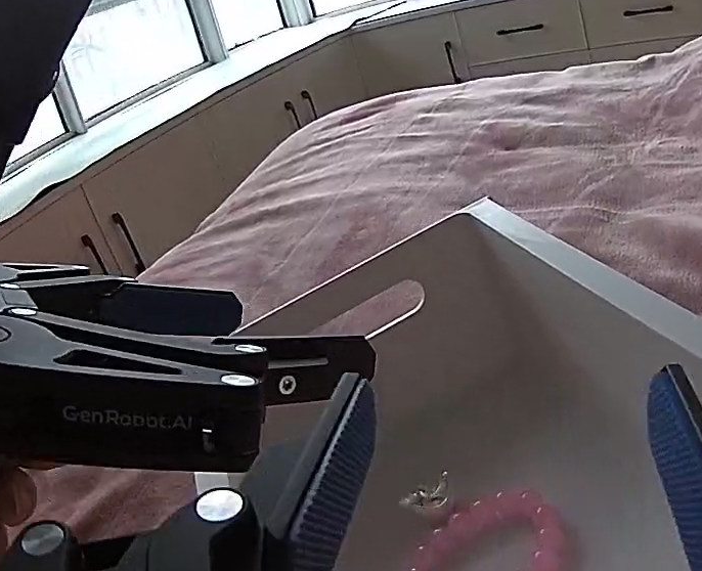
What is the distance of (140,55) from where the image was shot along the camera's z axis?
1.976 m

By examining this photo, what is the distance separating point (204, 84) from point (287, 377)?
1.625 metres

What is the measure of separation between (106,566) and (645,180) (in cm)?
47.7

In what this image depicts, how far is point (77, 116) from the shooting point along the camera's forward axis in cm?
171.9

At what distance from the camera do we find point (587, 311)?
0.237 metres

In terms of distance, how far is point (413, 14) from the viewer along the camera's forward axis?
169.1 centimetres

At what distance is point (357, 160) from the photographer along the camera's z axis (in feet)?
2.355

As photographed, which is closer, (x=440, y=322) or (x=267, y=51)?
(x=440, y=322)

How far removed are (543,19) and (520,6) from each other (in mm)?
75

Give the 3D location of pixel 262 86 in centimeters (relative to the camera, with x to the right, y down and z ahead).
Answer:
(-23.7, -48.7, 152.1)

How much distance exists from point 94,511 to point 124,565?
34.6cm

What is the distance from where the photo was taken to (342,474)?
10.6 cm

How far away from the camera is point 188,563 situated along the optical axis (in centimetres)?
7.5

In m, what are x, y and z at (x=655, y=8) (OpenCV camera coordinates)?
(0.746, -0.704, 1.342)

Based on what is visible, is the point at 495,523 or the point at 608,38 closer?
the point at 495,523

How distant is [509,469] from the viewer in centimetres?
29.8

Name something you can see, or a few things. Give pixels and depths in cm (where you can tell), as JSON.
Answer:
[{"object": "tray", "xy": [616, 427], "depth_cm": 26.4}, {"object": "pink bracelet", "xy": [491, 564]}]

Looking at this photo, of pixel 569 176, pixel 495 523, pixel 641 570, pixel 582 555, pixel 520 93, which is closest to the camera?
pixel 641 570
